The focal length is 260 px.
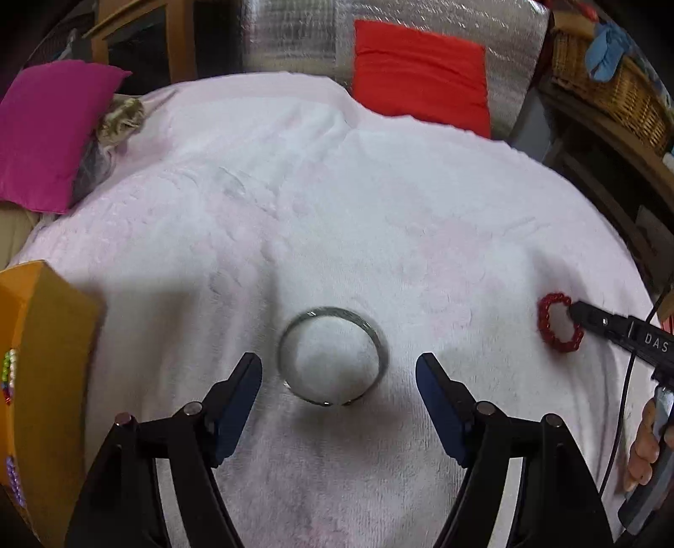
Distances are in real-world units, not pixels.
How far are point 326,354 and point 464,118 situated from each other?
69.0 cm

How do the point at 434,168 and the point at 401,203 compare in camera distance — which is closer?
the point at 401,203

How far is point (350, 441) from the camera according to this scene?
119 millimetres

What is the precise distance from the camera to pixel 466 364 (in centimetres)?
14.2

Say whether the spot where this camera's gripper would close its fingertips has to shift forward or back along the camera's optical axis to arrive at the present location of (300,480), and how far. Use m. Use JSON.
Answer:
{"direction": "back", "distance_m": 0.027}

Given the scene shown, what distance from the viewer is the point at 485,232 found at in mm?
215

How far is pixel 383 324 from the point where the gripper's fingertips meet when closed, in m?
0.042

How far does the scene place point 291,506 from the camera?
0.094 m

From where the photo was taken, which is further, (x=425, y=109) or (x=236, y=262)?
(x=425, y=109)

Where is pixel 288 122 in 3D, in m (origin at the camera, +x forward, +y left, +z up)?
(0.329, 0.073, 0.255)

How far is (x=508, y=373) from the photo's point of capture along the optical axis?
0.137m

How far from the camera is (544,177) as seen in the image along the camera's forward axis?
378mm

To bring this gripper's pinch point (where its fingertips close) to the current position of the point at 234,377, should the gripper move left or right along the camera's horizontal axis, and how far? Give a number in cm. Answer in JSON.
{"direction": "left", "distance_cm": 3.9}

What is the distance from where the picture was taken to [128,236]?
18.8 cm

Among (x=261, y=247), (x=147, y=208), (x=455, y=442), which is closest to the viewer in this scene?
(x=455, y=442)

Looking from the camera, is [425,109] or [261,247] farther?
[425,109]

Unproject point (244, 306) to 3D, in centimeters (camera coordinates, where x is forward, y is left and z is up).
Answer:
(15.8, 5.8, -1.0)

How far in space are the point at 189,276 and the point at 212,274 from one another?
1.8 centimetres

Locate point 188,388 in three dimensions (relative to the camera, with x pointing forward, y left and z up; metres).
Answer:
(0.122, 0.084, -0.056)

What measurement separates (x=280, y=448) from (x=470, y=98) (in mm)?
804

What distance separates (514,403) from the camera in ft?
0.412

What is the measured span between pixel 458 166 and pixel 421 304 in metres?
0.258

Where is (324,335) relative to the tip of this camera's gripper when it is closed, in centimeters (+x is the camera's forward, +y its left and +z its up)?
(2.2, 0.7, 0.8)

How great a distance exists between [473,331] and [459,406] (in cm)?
9.6

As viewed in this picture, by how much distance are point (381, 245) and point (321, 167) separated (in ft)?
0.432

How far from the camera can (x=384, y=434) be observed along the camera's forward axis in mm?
121

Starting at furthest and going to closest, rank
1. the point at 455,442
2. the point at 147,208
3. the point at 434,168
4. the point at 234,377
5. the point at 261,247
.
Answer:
1. the point at 434,168
2. the point at 147,208
3. the point at 261,247
4. the point at 234,377
5. the point at 455,442
